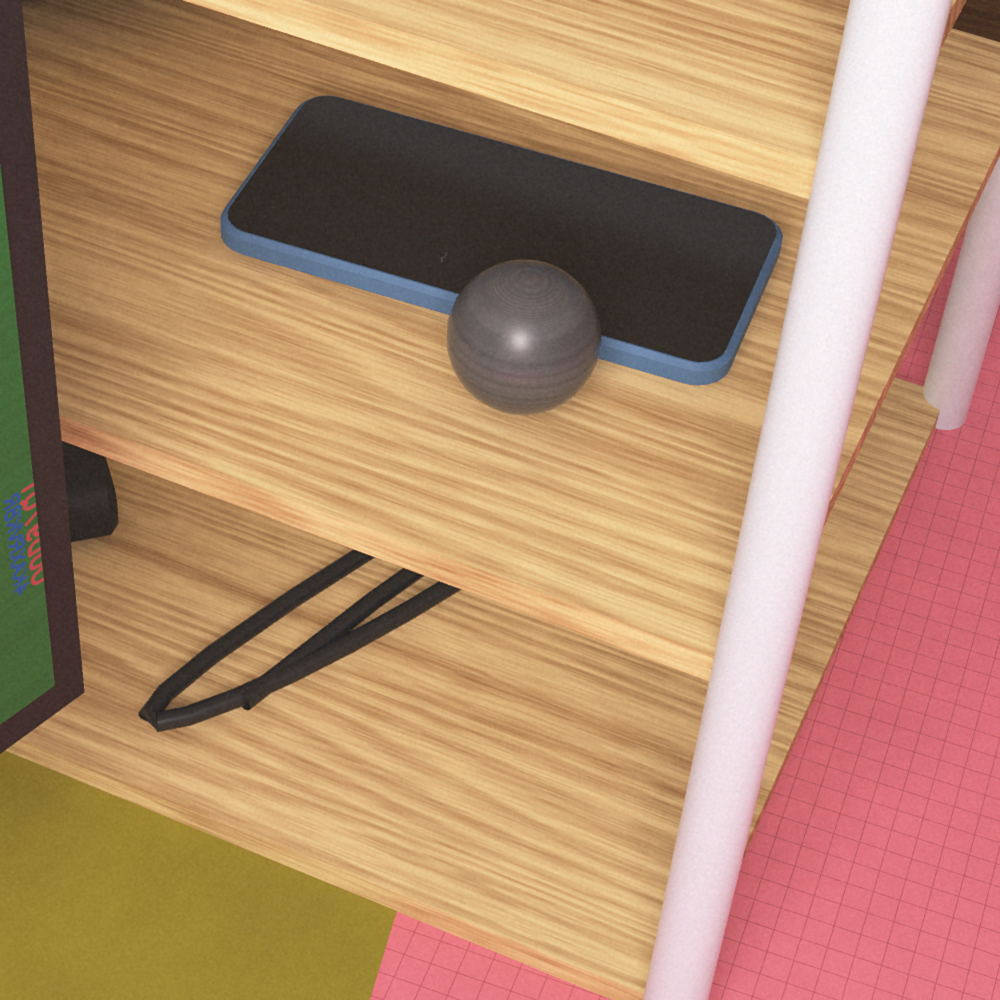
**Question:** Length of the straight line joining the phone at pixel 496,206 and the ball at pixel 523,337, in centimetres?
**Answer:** They're about 8.6 cm apart.

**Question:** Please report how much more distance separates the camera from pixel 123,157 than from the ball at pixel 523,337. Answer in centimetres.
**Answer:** That's about 9.2 cm.

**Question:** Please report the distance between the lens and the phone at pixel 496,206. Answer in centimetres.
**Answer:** 65.8 cm or so.

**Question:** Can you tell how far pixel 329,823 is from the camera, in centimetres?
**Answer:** That's 69.8 cm.

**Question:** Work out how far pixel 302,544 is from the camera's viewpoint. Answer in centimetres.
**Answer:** Estimated at 77.5 cm.

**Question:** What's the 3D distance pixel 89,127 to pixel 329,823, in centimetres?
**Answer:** Approximately 21.6 cm.

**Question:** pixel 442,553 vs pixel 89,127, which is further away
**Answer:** Pixel 89,127, it's more distant.

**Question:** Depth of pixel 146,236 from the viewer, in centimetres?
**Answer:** Estimated at 65.1 cm.

